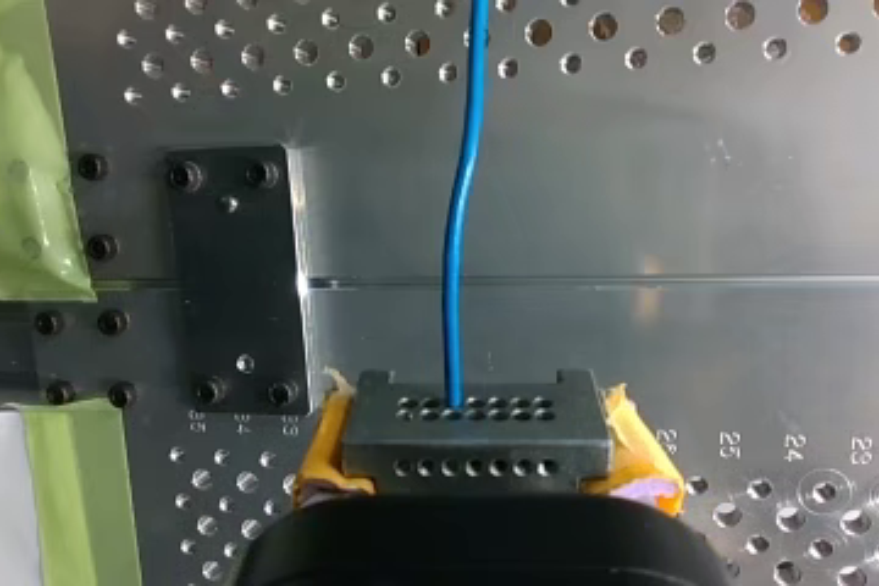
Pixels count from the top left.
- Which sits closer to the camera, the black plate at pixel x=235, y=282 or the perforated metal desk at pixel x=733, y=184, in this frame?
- That's the perforated metal desk.
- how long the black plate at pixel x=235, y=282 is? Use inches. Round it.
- I'd guess 4in.
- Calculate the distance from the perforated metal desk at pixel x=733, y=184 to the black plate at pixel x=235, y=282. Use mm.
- About 176mm.
